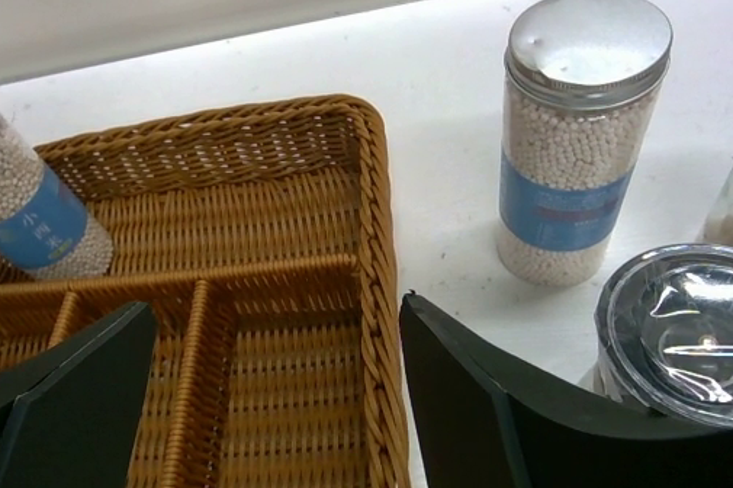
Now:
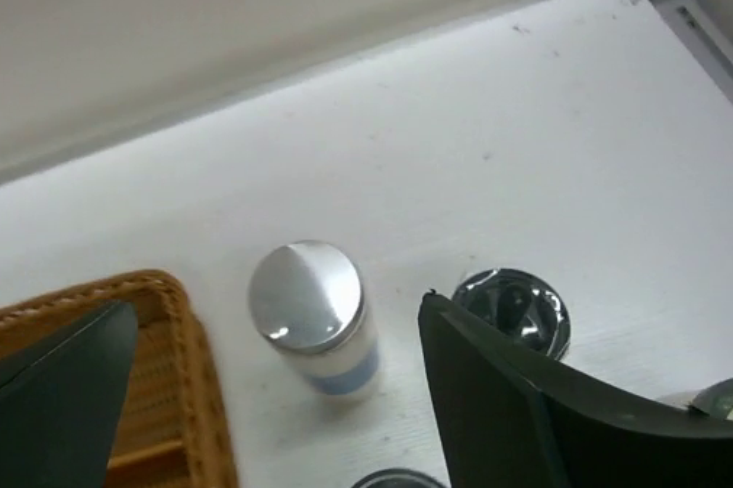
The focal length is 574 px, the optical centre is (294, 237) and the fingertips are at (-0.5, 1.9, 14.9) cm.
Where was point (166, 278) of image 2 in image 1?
[360, 102]
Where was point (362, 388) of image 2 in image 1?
[583, 254]
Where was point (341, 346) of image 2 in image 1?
[622, 112]
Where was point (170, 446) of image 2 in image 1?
[342, 260]
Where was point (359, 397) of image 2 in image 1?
[571, 273]
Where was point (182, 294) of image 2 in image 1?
[377, 118]
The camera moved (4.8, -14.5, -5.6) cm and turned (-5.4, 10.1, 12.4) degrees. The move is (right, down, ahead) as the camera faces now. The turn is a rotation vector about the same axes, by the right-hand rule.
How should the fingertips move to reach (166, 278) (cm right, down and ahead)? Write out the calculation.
Match in image 1: (360, 102)
Lens distortion: small
Without the rotation = (360, 102) rotated by (5.4, -10.1, -12.4) degrees = (222, 43)
Disparity in y = 43 - 278 = -235 px
Pixels from centre = 43 - 237 = -194 px
Depth = (focal length × move down - pixels from centre × move ahead) / disparity = (574 × (-14.5) - (-194) × (-5.6)) / (-235) = (-8323 - 1086.4) / (-235) = -9409.4 / (-235) = 40.0 cm
Right of the camera = (x - centre x) × depth / focal length = (166 - 294) × 40.0 / 574 = -8.9 cm
Down from the camera = (y - centre y) × depth / focal length = (278 - 237) × 40.0 / 574 = 2.9 cm
From the fingertips = (right, down, depth) - fingertips = (-8.9, 2.9, 40.0) - (-0.5, 1.9, 14.9) = (-8.4, 1.0, 25.1) cm
Between the fingers? no
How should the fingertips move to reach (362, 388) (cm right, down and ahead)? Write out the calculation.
Match in image 1: (583, 254)
Lens distortion: small
Without the rotation = (583, 254) rotated by (5.4, -10.1, -12.4) degrees = (459, 153)
Disparity in y = 153 - 388 = -235 px
Pixels from centre = 153 - 237 = -84 px
Depth = (focal length × move down - pixels from centre × move ahead) / disparity = (574 × (-14.5) - (-84) × (-5.6)) / (-235) = (-8323 - 470.4) / (-235) = -8793.4 / (-235) = 37.4 cm
Right of the camera = (x - centre x) × depth / focal length = (362 - 294) × 37.4 / 574 = 4.4 cm
Down from the camera = (y - centre y) × depth / focal length = (388 - 237) × 37.4 / 574 = 9.8 cm
From the fingertips = (right, down, depth) - fingertips = (4.4, 9.8, 37.4) - (-0.5, 1.9, 14.9) = (4.9, 7.9, 22.5) cm
Between the fingers? no
